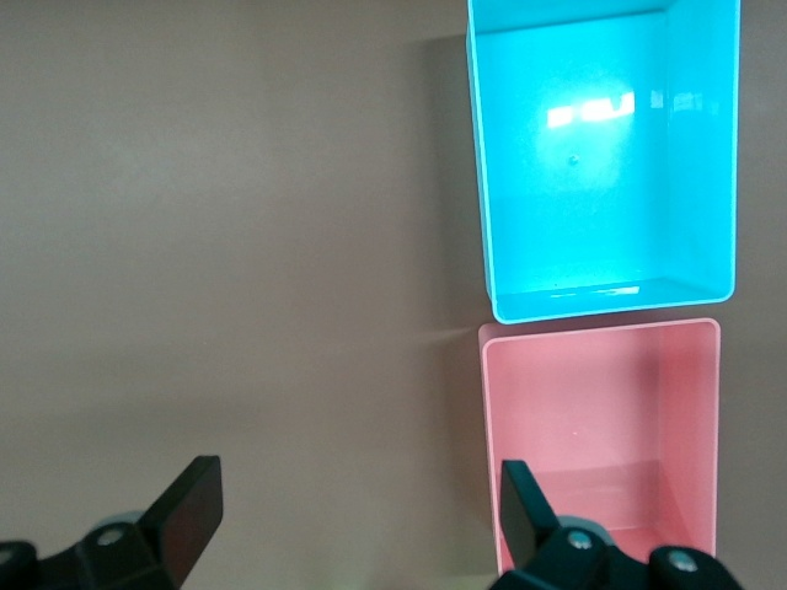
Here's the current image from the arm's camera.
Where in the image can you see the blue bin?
(482,184)
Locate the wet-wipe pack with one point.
I can't find the wet-wipe pack in this picture.
